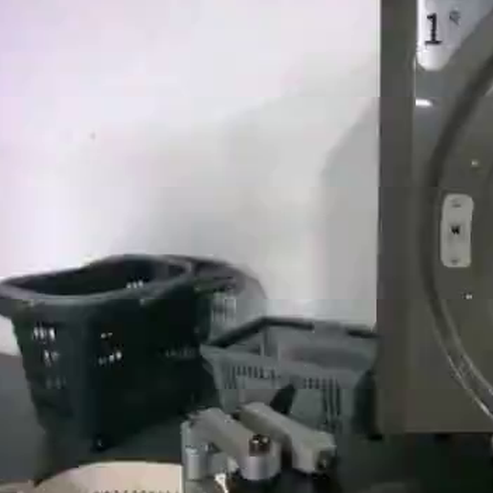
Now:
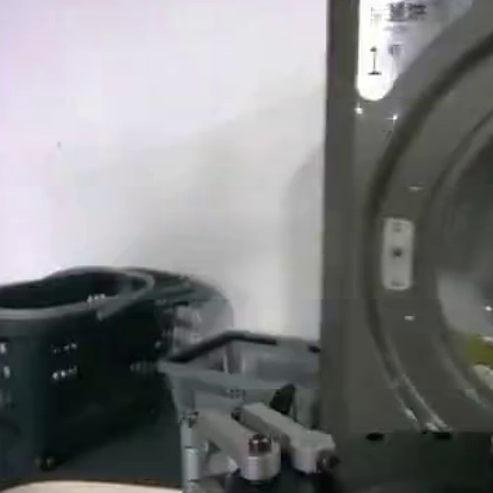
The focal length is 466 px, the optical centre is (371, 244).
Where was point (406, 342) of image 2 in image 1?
moved
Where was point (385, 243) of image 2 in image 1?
moved
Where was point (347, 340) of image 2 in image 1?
moved
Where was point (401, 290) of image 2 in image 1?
moved
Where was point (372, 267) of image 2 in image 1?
moved
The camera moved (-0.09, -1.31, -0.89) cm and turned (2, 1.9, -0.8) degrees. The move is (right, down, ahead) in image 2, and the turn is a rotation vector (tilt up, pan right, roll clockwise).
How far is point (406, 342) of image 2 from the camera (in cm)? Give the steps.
In image 1: it moved, so can't triangulate
Depth ≈ 3.9 cm
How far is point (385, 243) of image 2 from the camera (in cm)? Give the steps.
In image 1: it moved, so can't triangulate
Depth ≈ 3.8 cm
